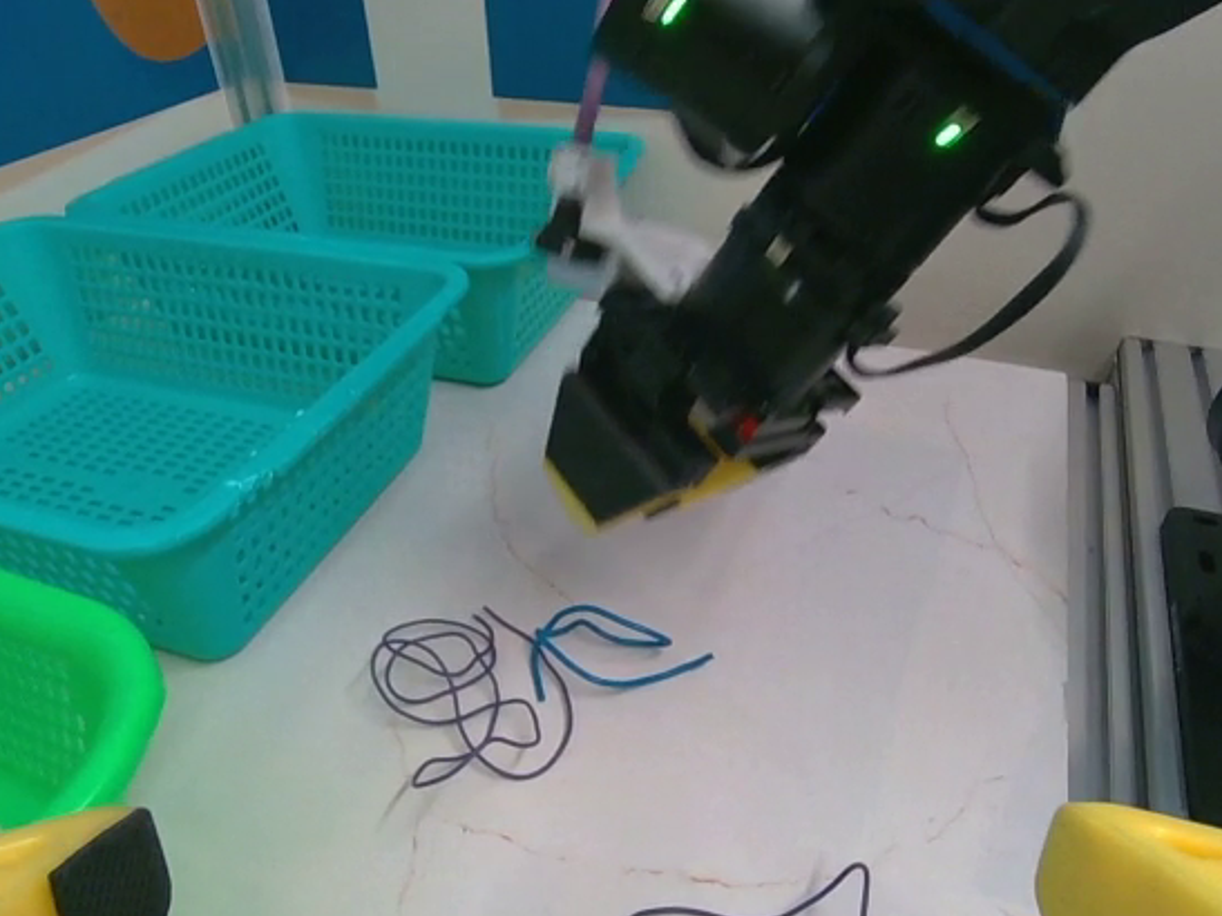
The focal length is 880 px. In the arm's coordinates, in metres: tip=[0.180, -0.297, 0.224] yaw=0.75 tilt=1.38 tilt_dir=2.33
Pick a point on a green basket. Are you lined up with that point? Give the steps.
Green basket: pixel (14, 691)
Spot straight below the gripper: below the image
Error right in the image ≈ -0.216 m
Error up in the image ≈ 0.160 m
Image right, in the arm's axes = (cos(yaw), sin(yaw)) = (cos(0.75), sin(0.75)) = (0.732, 0.682)
Image up, in the arm's axes = (-sin(yaw), cos(yaw)) = (-0.682, 0.732)
Move = error right × image right + error up × image up = -0.216 × (0.732, 0.682) + 0.160 × (-0.682, 0.732) = (-0.267, -0.030) m
New position = tip + move = (0.180, -0.297) + (-0.267, -0.030) = (-0.087, -0.327) m
Length of the move = √((-0.267)² + (-0.030)²) = 0.269 m
Lined up (within 0.02 m)? 0.269 ≥ 0.02, so no
